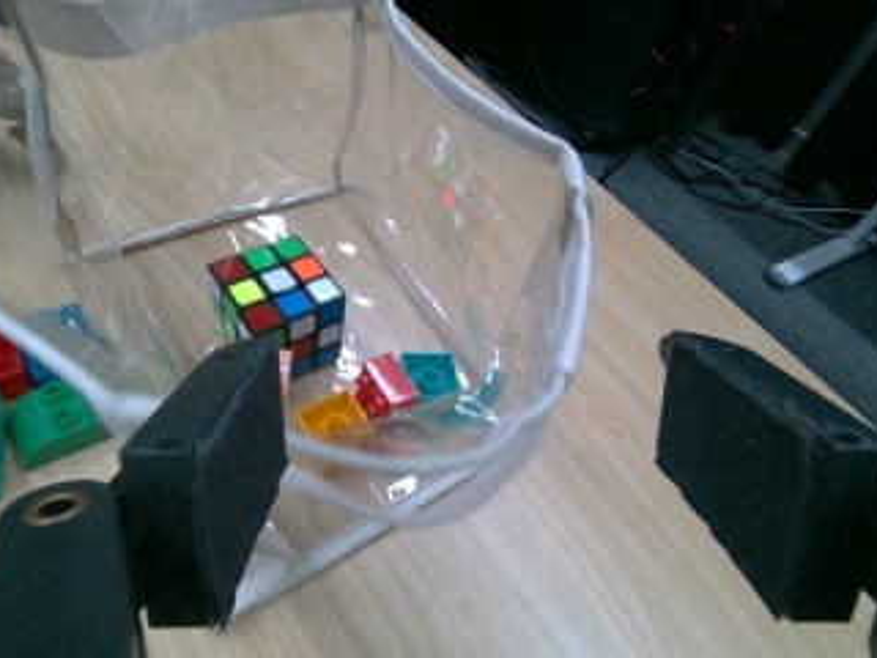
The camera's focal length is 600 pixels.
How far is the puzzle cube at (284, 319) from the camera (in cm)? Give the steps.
Physical size ≈ 7.4 cm
Edge pixels: (259, 248), (304, 372)
Size in the image = √((304 - 259)² + (372 - 248)²) = 132 px
Depth = focal length × physical size / size in the image = 600 × 7.4 / 132 = 33.6 cm
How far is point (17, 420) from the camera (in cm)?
28.9
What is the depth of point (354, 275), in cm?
41.3
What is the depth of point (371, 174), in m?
0.482
